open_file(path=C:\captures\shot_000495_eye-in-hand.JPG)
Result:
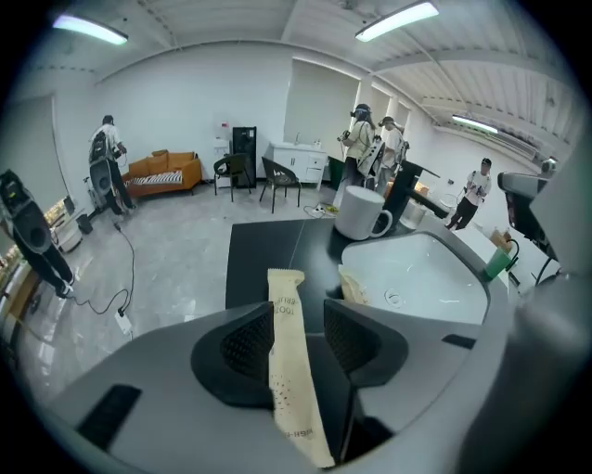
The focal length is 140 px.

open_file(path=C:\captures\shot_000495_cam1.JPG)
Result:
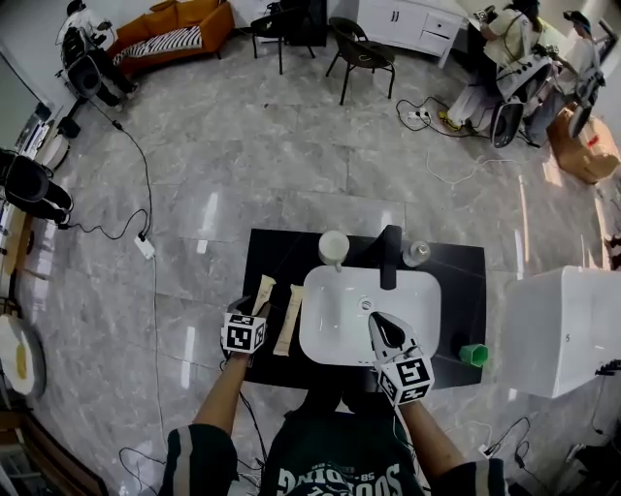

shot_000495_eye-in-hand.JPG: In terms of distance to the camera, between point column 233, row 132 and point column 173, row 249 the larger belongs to point column 233, row 132.
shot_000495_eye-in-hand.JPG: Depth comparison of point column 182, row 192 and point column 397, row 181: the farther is point column 182, row 192.
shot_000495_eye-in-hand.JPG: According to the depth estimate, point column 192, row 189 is 2.07 meters from the camera.
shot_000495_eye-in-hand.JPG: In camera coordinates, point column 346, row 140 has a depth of 1.44 meters.
